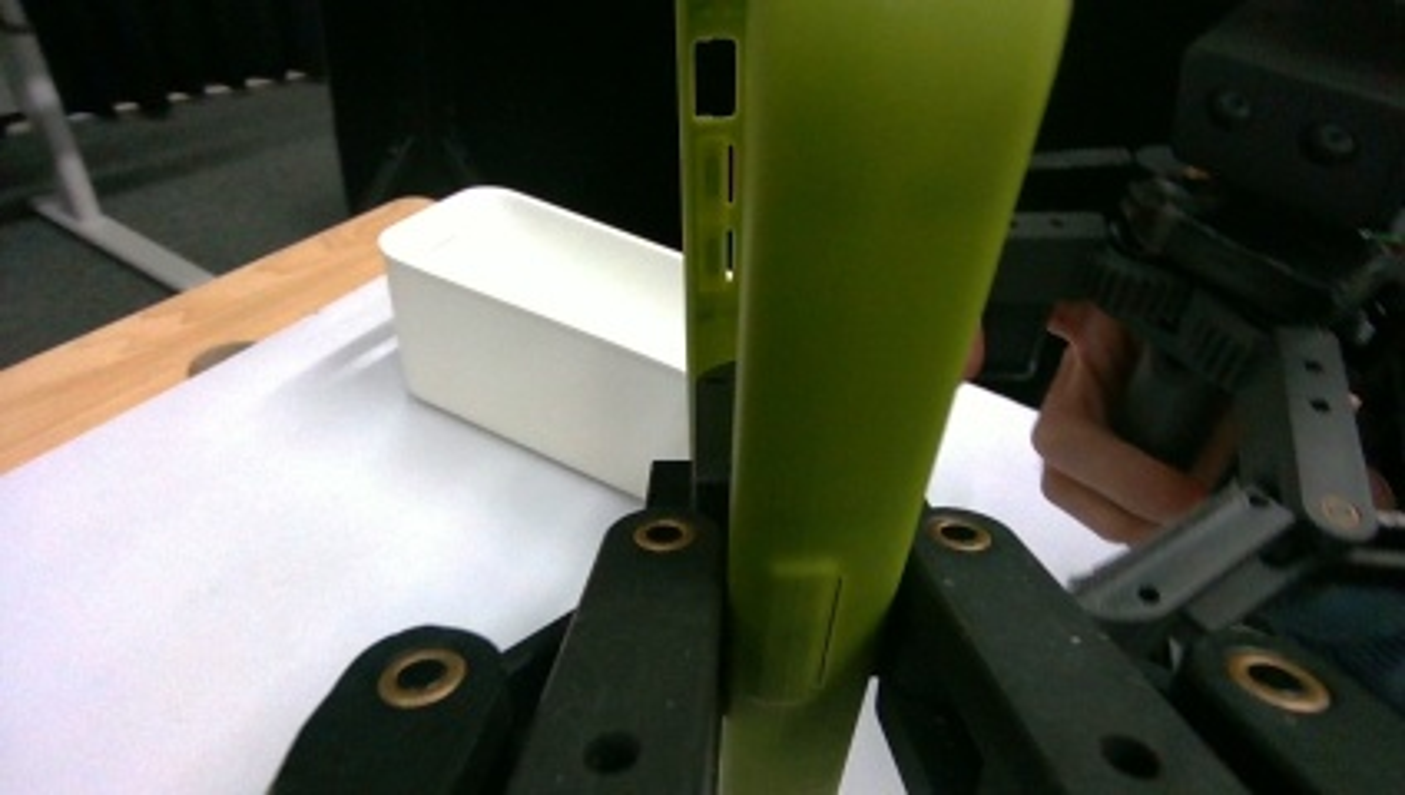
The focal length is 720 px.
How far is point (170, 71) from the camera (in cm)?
197.4
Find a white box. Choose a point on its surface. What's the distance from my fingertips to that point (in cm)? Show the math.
Where the fingertips would meet: pixel (768, 440), depth ≈ 11.2 cm
White box: pixel (578, 273), depth ≈ 41.1 cm
Forward = object depth − fingertip depth = 41.1 − 11.2 = 29.9 cm
Right of the fingertips ≈ -8.0 cm
Down from the fingertips ≈ -7.8 cm
Distance = √(forward² + right² + down²) = √(29.9² + (-8.0)² + (-7.8)²) = 31.9 cm
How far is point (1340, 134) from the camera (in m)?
0.134
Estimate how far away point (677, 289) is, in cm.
39.3
